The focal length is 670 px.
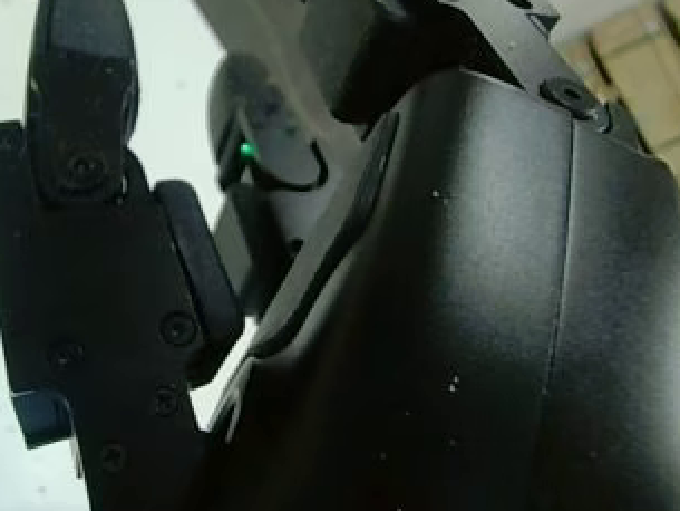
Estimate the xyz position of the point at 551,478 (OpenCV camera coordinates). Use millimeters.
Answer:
(17, 18, 59)

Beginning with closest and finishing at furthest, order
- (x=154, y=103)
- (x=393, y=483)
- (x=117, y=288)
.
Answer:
(x=393, y=483)
(x=117, y=288)
(x=154, y=103)

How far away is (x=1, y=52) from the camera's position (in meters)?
0.301

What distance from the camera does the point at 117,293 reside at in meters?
0.078

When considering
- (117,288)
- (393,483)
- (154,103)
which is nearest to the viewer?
(393,483)

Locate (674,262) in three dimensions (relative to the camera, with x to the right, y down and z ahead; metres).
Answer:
(0.033, 0.001, 0.075)

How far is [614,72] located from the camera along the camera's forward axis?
289.1cm

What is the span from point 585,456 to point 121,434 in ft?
0.146

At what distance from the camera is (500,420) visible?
0.059m

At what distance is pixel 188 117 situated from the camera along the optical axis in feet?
1.388

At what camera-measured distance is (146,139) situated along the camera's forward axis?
0.376m

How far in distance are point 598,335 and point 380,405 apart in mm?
22

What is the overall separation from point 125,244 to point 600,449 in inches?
2.17

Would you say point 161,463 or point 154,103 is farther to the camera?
point 154,103

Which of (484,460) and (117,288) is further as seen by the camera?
(117,288)

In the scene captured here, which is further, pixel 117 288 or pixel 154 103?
pixel 154 103

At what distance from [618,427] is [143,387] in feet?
0.153

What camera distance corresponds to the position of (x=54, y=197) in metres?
0.081

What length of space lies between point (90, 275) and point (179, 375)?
0.055ft

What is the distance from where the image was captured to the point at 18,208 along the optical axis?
0.260 feet

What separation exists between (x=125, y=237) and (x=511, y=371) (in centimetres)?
4.8

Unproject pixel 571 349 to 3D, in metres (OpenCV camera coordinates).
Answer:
(0.020, 0.008, 0.065)

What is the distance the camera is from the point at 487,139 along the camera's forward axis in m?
0.072
